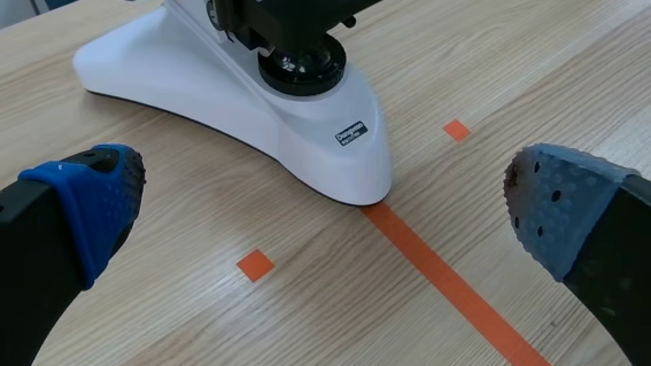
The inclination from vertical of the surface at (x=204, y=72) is 61°.
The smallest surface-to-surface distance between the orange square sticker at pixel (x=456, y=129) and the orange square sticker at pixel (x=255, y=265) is 19.8 centimetres.
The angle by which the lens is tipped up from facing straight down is 35°.
